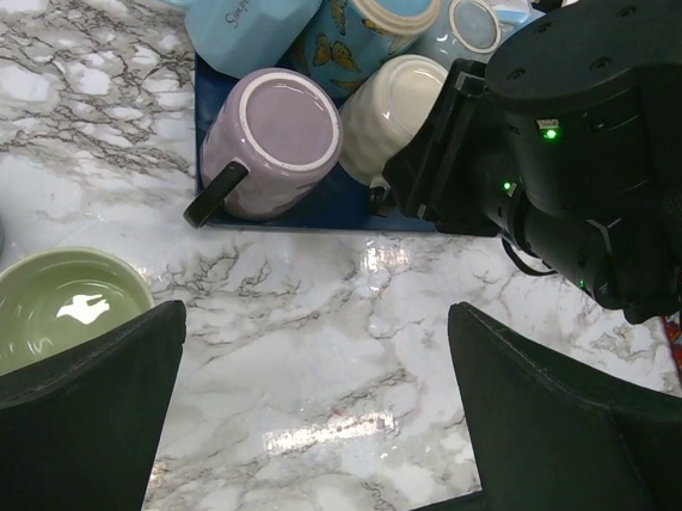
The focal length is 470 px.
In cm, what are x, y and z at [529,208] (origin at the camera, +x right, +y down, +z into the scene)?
(9.2, -2.3, 22.9)

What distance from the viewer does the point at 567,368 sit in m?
0.09

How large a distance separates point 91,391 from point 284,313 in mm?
287

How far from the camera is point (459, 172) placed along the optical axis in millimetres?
273

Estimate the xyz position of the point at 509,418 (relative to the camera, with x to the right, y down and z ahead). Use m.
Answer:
(0.036, 0.035, 0.100)

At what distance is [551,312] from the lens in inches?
19.40

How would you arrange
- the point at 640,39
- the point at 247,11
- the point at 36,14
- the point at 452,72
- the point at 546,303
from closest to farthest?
the point at 640,39, the point at 452,72, the point at 247,11, the point at 36,14, the point at 546,303

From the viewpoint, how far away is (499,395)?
105 millimetres

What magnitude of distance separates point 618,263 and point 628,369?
41.5 centimetres

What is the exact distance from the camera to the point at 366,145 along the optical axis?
0.37m

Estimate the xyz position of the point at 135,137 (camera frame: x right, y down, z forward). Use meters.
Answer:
(-0.157, -0.090, 0.354)

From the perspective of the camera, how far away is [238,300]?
366 mm

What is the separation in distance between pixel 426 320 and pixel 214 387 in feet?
0.64

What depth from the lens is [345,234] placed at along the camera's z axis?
0.41 meters

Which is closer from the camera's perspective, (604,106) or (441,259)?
(604,106)

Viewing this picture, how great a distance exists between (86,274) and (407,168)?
0.710ft

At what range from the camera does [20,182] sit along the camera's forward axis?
0.32 metres

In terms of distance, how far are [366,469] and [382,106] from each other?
0.29 m

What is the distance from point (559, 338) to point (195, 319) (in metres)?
0.37

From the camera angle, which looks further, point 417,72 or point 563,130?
point 417,72

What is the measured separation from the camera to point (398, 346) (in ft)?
1.36

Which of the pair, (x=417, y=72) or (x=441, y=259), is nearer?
(x=417, y=72)

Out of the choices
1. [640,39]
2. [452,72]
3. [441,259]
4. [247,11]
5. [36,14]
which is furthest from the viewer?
[441,259]
